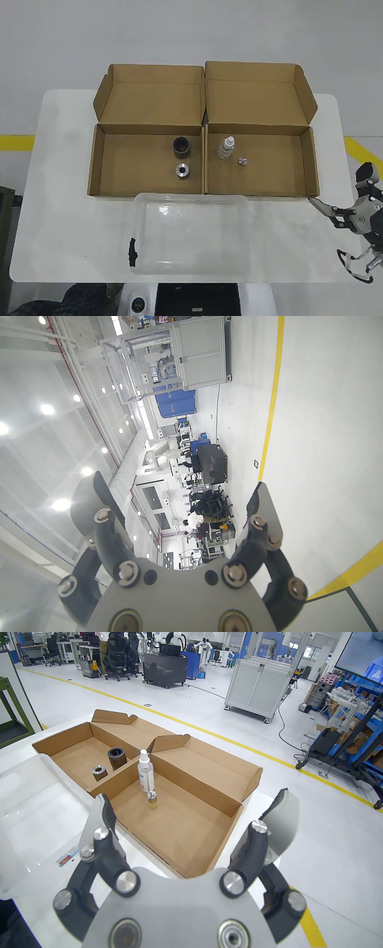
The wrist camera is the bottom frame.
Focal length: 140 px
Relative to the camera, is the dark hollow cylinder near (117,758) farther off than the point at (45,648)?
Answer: Nope.
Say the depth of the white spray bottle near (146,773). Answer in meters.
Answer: 0.38m.
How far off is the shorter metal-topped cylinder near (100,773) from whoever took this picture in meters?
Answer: 0.41m.
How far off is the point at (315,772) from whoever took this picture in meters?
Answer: 1.77m.
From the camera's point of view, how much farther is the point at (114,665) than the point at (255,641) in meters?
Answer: 1.39m.
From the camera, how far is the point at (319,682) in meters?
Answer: 3.45m.
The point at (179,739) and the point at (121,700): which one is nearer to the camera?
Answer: The point at (179,739).
